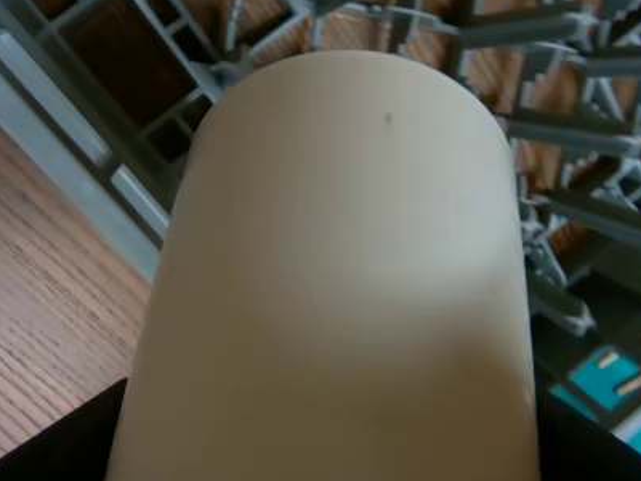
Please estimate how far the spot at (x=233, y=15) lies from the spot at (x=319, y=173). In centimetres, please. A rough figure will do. About 16 centimetres.
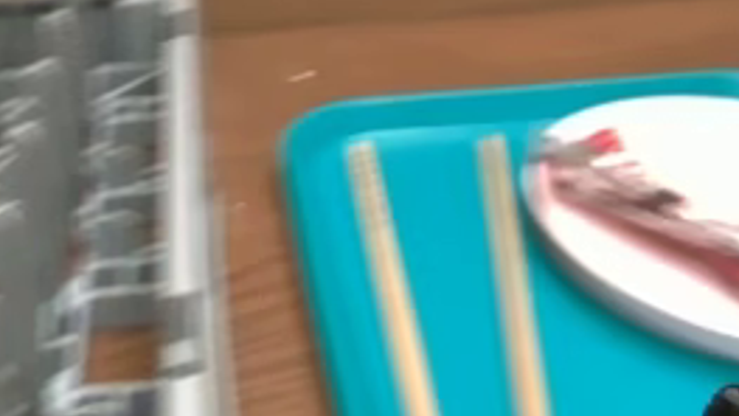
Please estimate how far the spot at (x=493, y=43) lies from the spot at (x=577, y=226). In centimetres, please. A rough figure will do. About 23 centimetres.
